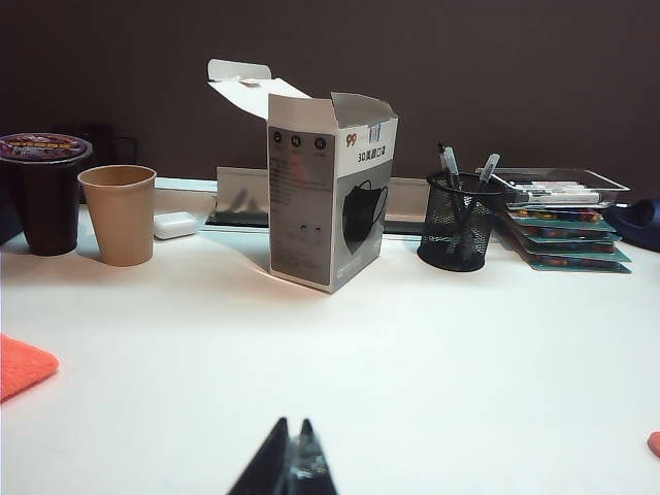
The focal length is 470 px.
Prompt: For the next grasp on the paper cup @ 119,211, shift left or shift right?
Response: left

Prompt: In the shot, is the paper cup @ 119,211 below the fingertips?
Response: no

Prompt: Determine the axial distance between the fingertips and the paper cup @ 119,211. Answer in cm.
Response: approx. 36.9 cm

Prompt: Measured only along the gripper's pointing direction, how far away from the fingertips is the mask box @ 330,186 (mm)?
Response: approx. 348 mm

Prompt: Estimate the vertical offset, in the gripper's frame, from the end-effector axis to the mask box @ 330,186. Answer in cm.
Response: 8.2 cm down

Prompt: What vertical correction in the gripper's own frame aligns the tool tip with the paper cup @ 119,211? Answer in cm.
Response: 11.9 cm down

